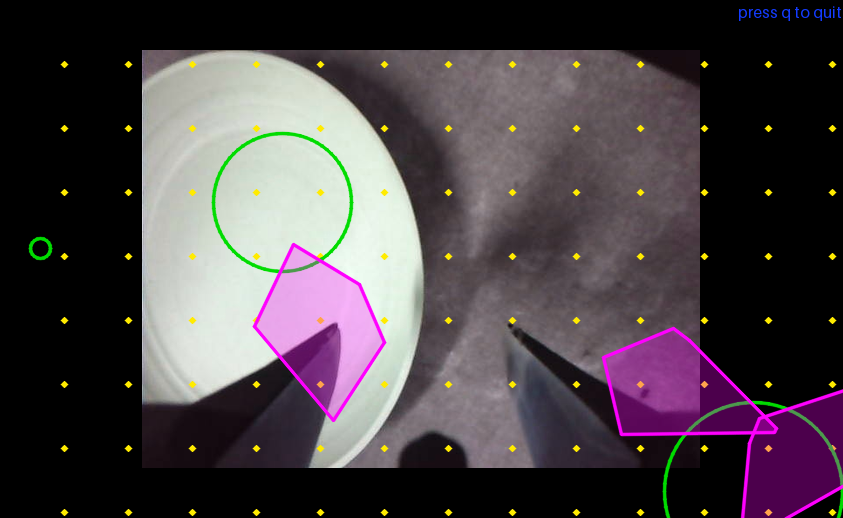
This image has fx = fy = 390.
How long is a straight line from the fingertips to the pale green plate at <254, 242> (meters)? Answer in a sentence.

The straight-line distance between the gripper tips and the pale green plate at <254, 242> is 0.117 m.

